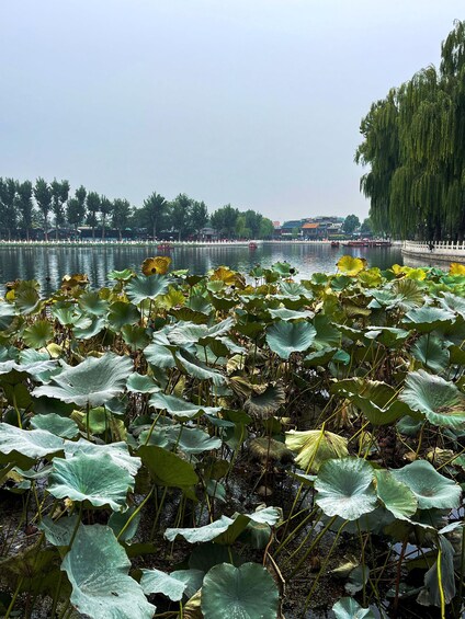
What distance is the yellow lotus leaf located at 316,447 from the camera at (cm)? Estimated at 393.1 centimetres.
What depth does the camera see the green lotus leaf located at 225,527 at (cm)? The green lotus leaf located at 225,527 sits about 382.0 centimetres away.
